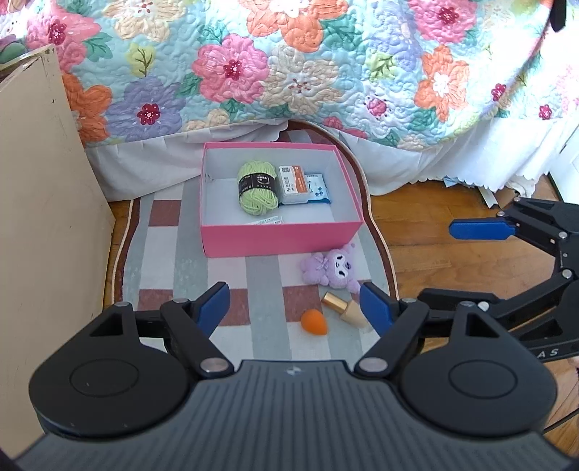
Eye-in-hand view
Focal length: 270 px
Locate a blue-and-white pack with one point.
[318, 187]
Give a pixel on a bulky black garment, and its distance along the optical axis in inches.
No bulky black garment in this image.
From where this photo was taken, how far away is the pink box? Report lengths in inches.
17.9
What distance separates the spot at pixel [345, 119] from the camera? Report lengths in inches.
20.2
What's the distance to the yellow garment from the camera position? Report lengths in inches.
Not in frame.
